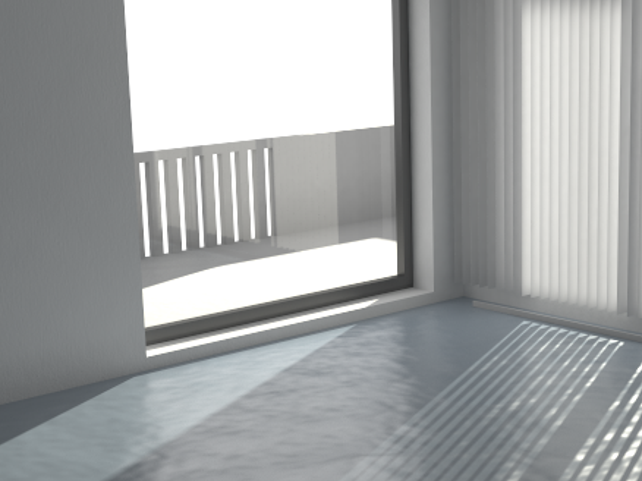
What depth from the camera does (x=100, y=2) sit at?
912 centimetres

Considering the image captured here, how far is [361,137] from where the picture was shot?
11248 millimetres

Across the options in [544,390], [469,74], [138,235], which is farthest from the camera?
[469,74]

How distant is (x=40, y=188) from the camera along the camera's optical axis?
8992 millimetres

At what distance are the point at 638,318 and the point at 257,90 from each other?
3553 mm

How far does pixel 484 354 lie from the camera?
9.85 meters

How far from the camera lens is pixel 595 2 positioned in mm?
10091

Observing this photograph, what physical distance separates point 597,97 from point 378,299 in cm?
258

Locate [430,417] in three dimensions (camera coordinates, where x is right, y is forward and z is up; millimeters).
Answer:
(709, 8392, -1146)

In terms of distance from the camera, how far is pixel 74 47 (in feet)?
29.6

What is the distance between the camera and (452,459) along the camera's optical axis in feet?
24.9

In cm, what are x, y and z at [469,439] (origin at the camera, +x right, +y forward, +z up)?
(91, 794, -122)

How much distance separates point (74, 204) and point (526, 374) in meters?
3.43

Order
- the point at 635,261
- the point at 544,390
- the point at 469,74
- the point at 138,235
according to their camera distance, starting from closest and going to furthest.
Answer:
the point at 544,390 → the point at 138,235 → the point at 635,261 → the point at 469,74

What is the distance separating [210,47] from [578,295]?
356 centimetres

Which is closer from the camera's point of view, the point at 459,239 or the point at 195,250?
the point at 195,250

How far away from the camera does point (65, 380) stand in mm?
9293

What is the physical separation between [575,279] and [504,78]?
1.77 m

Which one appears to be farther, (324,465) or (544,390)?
(544,390)

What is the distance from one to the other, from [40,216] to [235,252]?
198 centimetres

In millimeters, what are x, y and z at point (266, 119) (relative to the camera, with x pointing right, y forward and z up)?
(-443, 10571, 977)

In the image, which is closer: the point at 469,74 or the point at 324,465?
the point at 324,465

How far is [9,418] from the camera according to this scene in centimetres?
867
